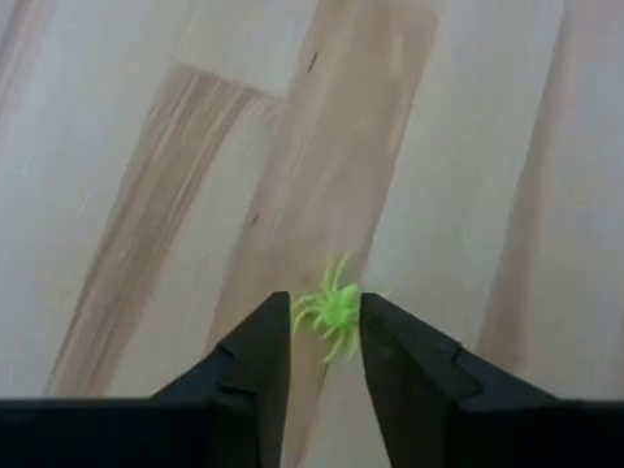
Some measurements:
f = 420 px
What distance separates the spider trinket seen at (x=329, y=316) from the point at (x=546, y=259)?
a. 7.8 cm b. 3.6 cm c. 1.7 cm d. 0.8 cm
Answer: a. 7.8 cm
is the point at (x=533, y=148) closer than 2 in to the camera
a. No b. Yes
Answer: a. No
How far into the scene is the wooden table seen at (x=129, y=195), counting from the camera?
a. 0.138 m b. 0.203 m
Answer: a. 0.138 m
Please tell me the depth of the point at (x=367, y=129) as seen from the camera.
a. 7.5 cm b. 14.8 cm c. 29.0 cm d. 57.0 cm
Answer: b. 14.8 cm
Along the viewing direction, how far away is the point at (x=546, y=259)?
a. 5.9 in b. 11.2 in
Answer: a. 5.9 in
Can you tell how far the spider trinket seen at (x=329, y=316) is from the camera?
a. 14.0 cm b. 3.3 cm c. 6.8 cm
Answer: a. 14.0 cm
